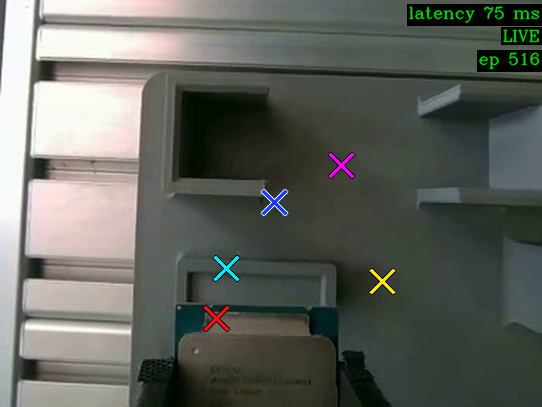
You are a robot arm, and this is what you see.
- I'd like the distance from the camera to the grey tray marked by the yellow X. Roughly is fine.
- about 222mm
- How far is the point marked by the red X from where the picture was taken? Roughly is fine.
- about 159mm
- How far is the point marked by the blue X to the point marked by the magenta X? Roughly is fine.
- about 29mm
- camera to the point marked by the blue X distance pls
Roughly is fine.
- about 218mm
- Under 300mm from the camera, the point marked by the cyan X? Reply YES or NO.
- YES
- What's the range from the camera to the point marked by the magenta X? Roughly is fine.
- about 220mm
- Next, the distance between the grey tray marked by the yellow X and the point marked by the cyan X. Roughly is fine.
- about 61mm
